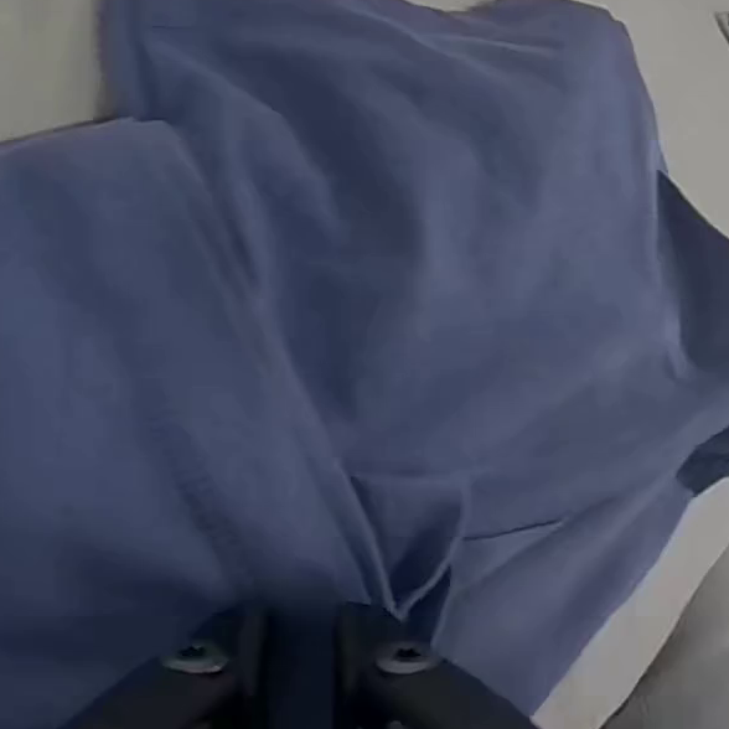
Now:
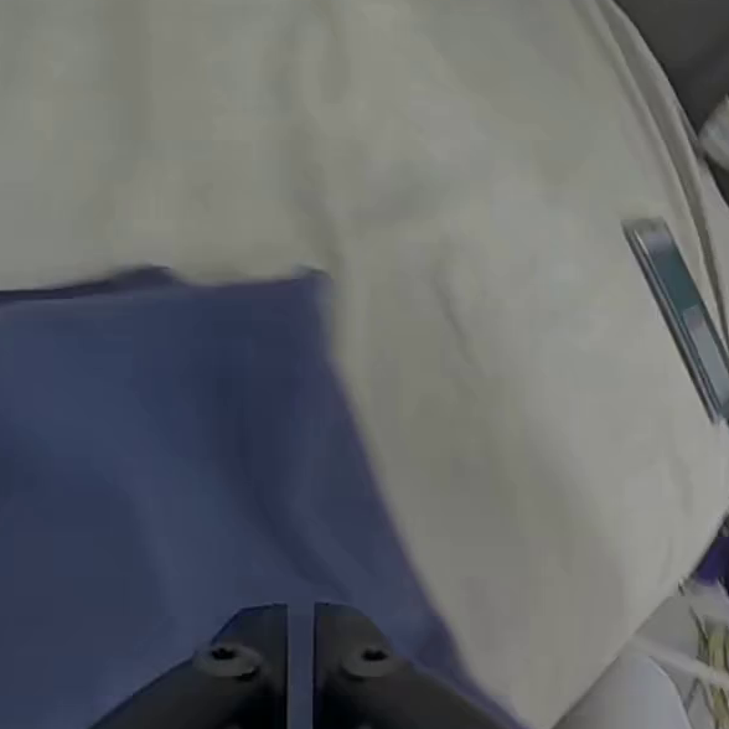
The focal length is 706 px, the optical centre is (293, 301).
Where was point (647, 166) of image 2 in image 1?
out of view
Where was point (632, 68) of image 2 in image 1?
out of view
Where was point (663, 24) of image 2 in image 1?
out of view
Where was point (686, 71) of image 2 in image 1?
out of view
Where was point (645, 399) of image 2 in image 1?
out of view
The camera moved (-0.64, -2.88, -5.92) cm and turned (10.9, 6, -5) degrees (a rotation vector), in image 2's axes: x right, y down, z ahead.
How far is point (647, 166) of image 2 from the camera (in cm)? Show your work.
Match in image 1: out of view, so can't triangulate
Estimated depth ≈ 57.5 cm
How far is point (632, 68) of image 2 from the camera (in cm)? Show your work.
Match in image 1: out of view, so can't triangulate
Estimated depth ≈ 65.8 cm
